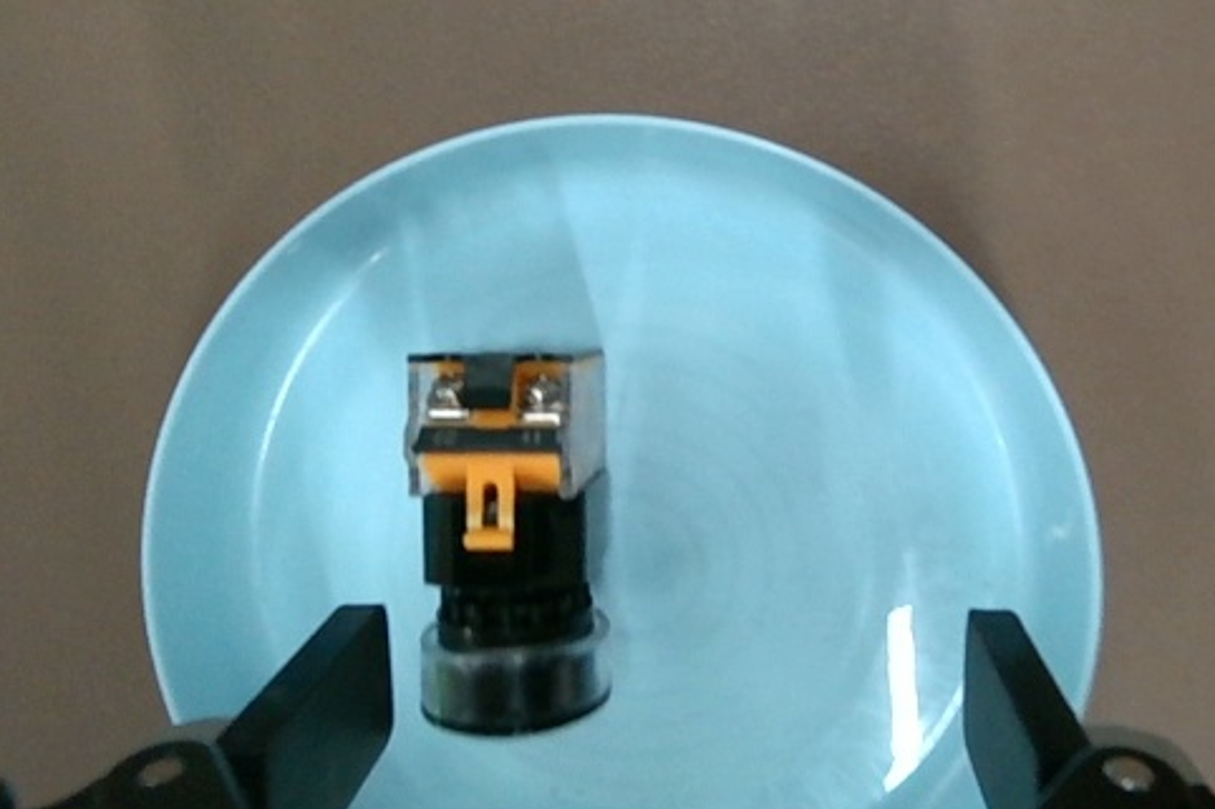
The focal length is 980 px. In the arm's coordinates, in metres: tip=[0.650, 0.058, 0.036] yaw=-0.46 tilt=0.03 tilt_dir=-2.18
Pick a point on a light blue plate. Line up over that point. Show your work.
Light blue plate: at (845, 464)
Spot straight below the gripper: (689, 576)
Gap right in the image ≈ 0.032 m
Gap up in the image ≈ 0.023 m
Image right, in the arm's axes = (cos(yaw), sin(yaw)) = (cos(-0.46), sin(-0.46)) = (0.896, -0.444)
Image up, in the arm's axes = (-sin(yaw), cos(yaw)) = (0.444, 0.896)
Move = gap right × image right + gap up × image up = 0.032 × (0.896, -0.444) + 0.023 × (0.444, 0.896) = (0.039, 0.006) m
Target = tip + move = (0.650, 0.058) + (0.039, 0.006) = (0.689, 0.064) m
Length of the move = √(0.039² + 0.006²) = 0.039 m
Lined up before the move (within 0.02 m)? 0.039 ≥ 0.02, so no
